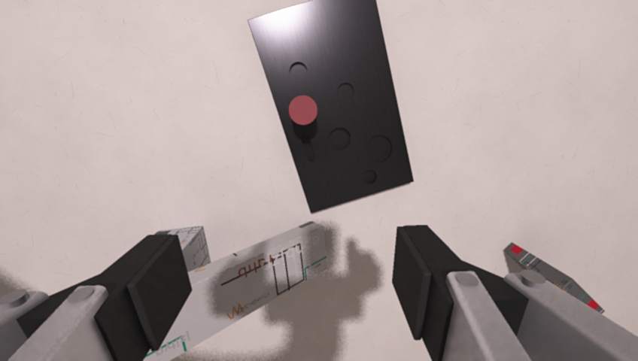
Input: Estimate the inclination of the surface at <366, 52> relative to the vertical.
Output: 90 deg
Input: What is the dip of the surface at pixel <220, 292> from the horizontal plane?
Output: 36 deg
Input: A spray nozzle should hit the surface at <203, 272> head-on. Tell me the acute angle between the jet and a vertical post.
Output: 90 deg
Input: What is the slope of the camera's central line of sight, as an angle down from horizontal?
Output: 75 deg
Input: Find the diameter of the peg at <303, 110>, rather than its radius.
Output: 0.024 m
